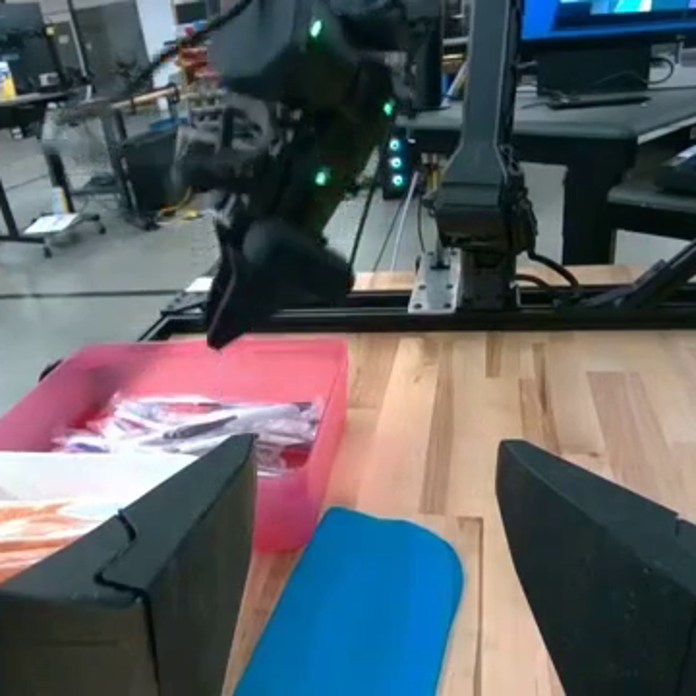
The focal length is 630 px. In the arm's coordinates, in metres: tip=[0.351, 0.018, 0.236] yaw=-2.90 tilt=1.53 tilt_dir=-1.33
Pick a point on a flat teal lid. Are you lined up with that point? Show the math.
Flat teal lid: pixel (354, 600)
Where the gripper would land if lowered straight down: below the image
Error right in the image ≈ -0.009 m
Error up in the image ≈ 0.190 m
Image right, in the arm's axes = (cos(yaw), sin(yaw)) = (cos(-2.90), sin(-2.90)) = (-0.971, -0.239)
Image up, in the arm's axes = (-sin(yaw), cos(yaw)) = (0.239, -0.971)
Move = error right × image right + error up × image up = -0.009 × (-0.971, -0.239) + 0.190 × (0.239, -0.971) = (0.054, -0.182) m
Goal = tip + move = (0.351, 0.018) + (0.054, -0.182) = (0.405, -0.164) m
Distance to move = √(0.054² + (-0.182)²) = 0.190 m
Lined up (within 0.02 m)? 0.190 ≥ 0.02, so no
